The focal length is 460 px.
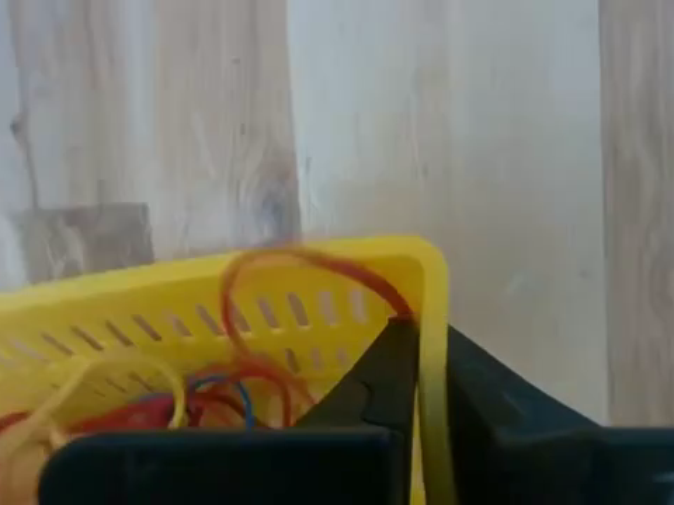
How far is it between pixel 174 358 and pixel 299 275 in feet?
0.172

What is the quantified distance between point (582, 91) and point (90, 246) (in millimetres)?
147

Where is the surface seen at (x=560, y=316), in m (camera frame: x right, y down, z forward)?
(0.066, 0.019, 0.128)

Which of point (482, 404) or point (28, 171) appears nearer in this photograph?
point (482, 404)

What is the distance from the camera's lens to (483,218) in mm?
128

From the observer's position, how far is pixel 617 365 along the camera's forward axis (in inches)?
5.03

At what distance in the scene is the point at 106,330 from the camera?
0.127 metres

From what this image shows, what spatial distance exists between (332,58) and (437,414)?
9.8 cm

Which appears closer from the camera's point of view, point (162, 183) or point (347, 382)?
point (347, 382)

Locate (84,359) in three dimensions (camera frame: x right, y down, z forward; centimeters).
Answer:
(-7.1, 3.0, 13.4)

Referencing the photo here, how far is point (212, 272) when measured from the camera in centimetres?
10.7

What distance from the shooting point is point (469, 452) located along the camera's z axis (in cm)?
6.5

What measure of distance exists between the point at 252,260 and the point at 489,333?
2.84 inches

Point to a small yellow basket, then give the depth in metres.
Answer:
[208, 316], 0.120 metres

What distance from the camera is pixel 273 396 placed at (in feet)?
0.435

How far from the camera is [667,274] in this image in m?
0.125

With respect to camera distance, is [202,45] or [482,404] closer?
[482,404]

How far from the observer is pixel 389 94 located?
0.417 ft
